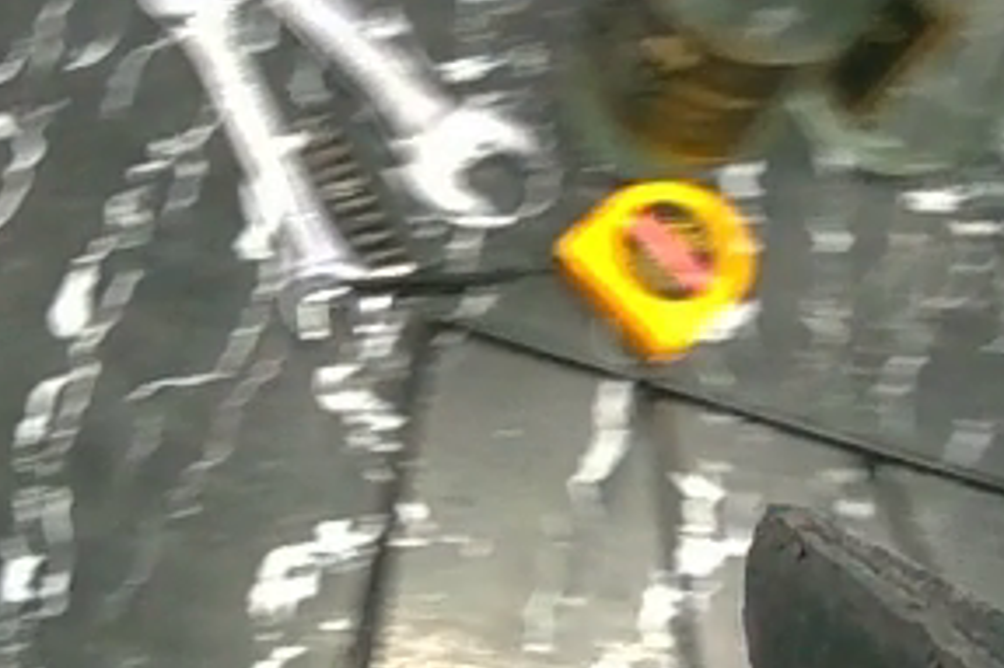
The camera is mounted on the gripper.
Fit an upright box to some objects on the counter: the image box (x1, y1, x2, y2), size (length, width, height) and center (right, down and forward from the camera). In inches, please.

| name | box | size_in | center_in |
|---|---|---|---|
| yellow tape measure | [556, 182, 759, 360] | [2.3, 2.3, 0.9] | [2.2, -1.0, 22.5] |

